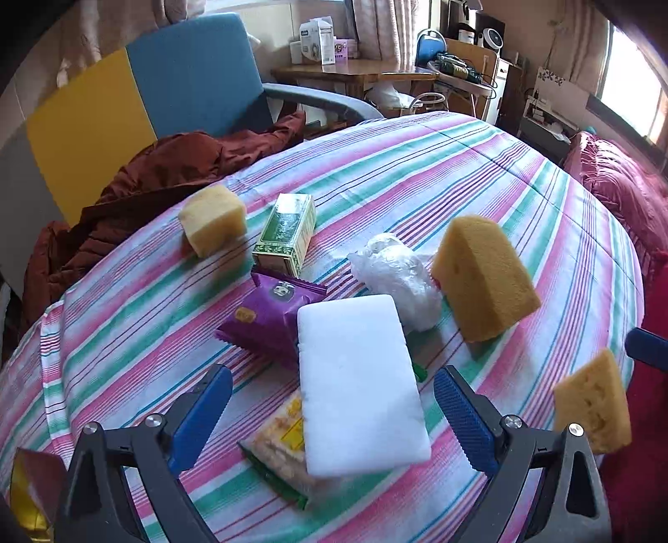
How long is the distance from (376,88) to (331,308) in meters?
0.986

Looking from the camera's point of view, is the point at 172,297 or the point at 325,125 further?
the point at 325,125

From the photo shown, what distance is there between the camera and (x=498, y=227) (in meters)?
0.153

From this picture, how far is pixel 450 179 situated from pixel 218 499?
38.4 cm

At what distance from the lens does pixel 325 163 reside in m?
0.292

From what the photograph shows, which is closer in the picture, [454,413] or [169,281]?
[454,413]

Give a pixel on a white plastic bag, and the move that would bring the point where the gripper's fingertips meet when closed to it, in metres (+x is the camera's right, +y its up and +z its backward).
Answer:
(397, 276), offset (0.041, 0.045, -0.028)

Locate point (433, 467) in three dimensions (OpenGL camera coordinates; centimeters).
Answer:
(6.1, -10.6, -12.0)

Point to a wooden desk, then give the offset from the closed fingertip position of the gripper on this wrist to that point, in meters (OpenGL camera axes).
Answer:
(355, 75), offset (0.070, 0.688, -0.437)

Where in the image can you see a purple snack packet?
[267,318]

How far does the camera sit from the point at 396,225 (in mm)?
229

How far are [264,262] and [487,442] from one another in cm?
17.0

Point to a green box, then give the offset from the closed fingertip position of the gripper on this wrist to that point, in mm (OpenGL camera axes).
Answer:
[286,234], offset (-34, 78, -56)

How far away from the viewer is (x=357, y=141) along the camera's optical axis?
325mm

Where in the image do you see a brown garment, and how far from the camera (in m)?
(159,176), 0.305 m

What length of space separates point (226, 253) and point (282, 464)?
178mm

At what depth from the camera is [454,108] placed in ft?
4.402

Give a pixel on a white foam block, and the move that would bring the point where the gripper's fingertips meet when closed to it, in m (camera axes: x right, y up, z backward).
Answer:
(359, 393), offset (0.013, -0.013, 0.015)

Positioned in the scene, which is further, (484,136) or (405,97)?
(405,97)

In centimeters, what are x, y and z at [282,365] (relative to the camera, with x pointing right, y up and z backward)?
(-3.3, -4.8, -16.3)

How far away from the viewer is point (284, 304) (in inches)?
6.19

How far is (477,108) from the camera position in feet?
4.245

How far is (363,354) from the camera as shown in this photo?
12.8cm
